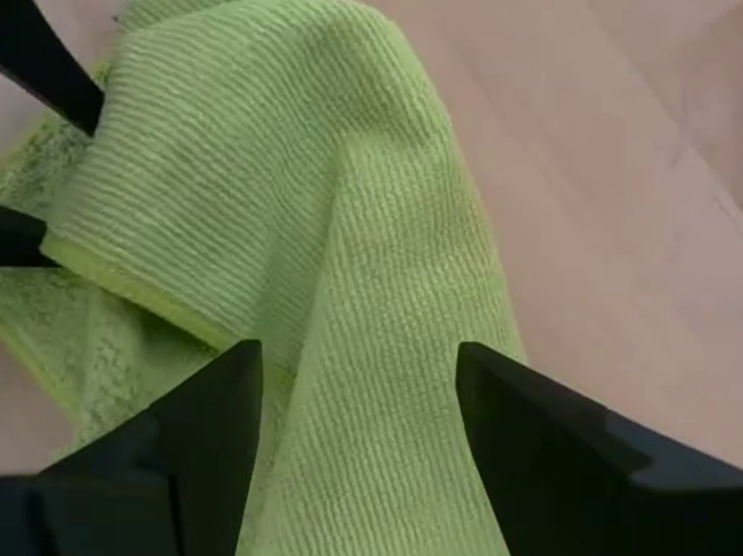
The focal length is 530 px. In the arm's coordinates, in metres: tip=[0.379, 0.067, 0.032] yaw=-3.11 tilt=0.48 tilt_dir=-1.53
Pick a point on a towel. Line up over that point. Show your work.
Towel: pixel (355, 332)
Where the gripper would land: (365, 361)
Gap right in the picture ≈ -0.003 m
Gap up in the picture ≈ 0.007 m
Picture right, in the arm's axes = (cos(yaw), sin(yaw)) = (cos(-3.11), sin(-3.11)) = (-1.000, -0.032)
Picture up, in the arm's axes = (-sin(yaw), cos(yaw)) = (0.032, -1.000)
Move = gap right × picture right + gap up × picture up = -0.003 × (-1.000, -0.032) + 0.007 × (0.032, -1.000) = (0.003, -0.007) m
New position = tip + move = (0.379, 0.067) + (0.003, -0.007) = (0.382, 0.060) m
Distance to move = √(0.003² + (-0.007)²) = 0.008 m
Lined up before the move (within 0.02 m)? 0.008 < 0.02, so yes
